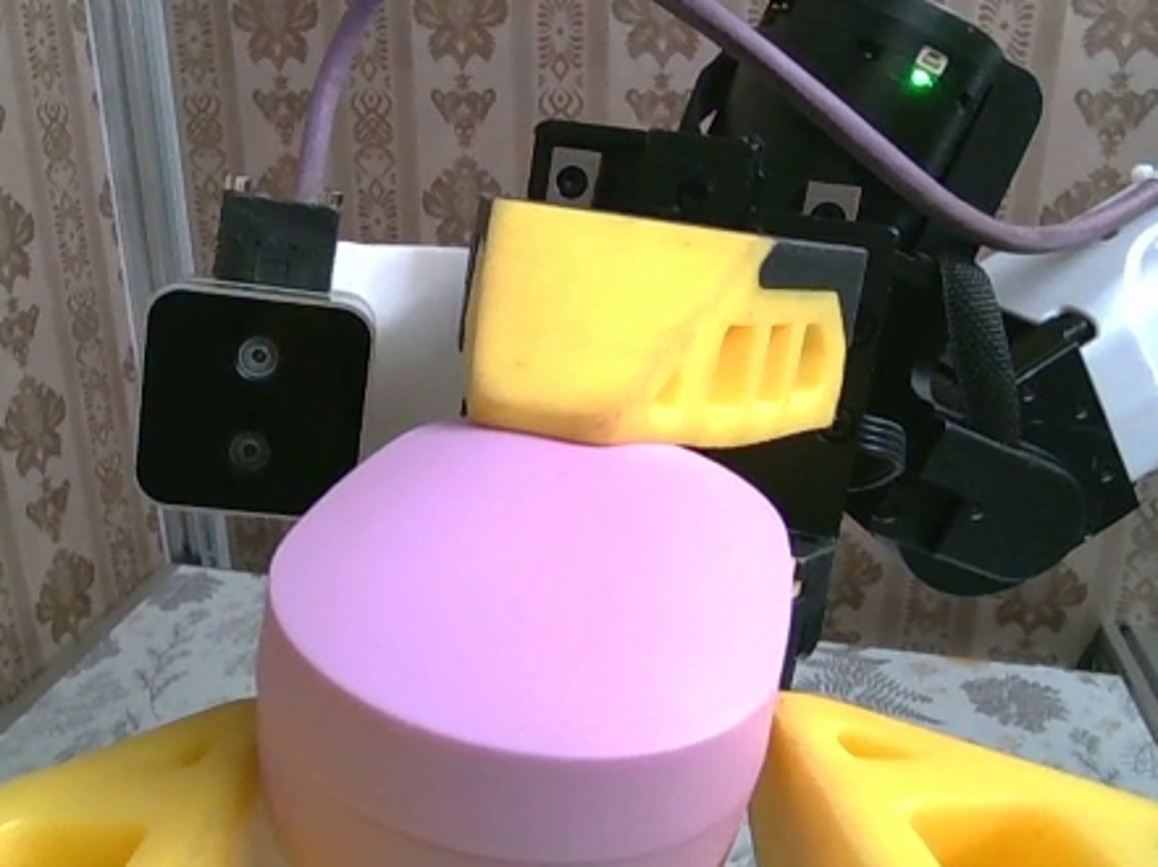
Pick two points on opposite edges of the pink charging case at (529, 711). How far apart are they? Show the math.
True size: about 3.5 cm
Edge pixels: (259, 684), (768, 736)
Size in the image = sqrt((768 - 259)^2 + (736 - 684)^2) = 512 px
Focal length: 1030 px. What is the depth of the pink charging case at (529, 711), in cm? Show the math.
Depth = focal length * true size / size in the image = 1030 * 3.5 / 512 = 7.0 cm
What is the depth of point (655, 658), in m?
0.070
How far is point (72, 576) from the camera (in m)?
0.769
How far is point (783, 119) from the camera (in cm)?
22.7
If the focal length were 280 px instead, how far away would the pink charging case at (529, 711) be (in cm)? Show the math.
Depth = focal length * true size / size in the image = 280 * 3.5 / 512 = 1.9 cm
